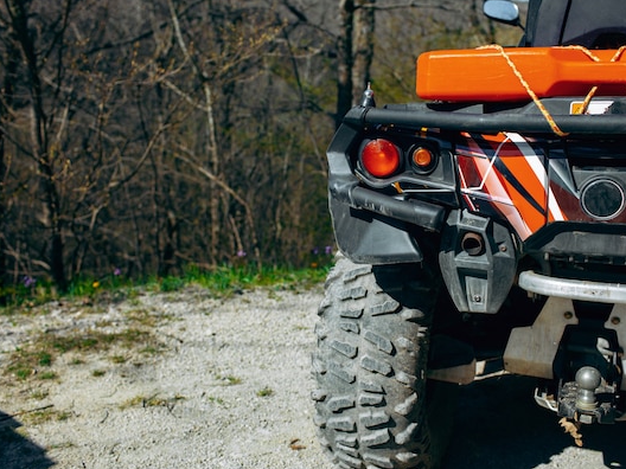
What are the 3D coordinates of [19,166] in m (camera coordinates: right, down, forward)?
(-4.77, -1.11, 12.78)

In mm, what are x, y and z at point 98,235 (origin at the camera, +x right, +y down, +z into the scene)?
(-4033, 11, 14795)

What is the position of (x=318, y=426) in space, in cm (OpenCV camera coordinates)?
(2, 82, 330)

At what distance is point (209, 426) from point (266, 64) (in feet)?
32.0

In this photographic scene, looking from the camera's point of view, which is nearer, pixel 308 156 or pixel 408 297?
pixel 408 297

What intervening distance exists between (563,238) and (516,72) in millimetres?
583

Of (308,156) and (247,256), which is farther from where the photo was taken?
(308,156)

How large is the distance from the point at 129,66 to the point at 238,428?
7929mm

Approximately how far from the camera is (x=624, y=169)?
256cm

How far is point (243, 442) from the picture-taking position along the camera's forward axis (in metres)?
3.84

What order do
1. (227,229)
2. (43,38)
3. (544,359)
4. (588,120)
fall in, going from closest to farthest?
1. (588,120)
2. (544,359)
3. (43,38)
4. (227,229)

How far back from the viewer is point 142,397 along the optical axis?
441cm

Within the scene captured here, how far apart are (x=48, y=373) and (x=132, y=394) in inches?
26.2

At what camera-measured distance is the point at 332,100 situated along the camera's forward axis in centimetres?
1404

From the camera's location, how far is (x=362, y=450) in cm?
317

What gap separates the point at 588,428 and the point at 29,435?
2.84m

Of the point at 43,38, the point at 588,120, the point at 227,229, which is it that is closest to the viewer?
the point at 588,120

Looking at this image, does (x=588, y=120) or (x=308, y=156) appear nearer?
(x=588, y=120)

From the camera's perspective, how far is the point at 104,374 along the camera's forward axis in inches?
188

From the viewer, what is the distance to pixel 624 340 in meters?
2.84

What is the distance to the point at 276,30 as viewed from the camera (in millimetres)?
10897

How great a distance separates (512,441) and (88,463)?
2040 millimetres

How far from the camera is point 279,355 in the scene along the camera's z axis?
5.19 m
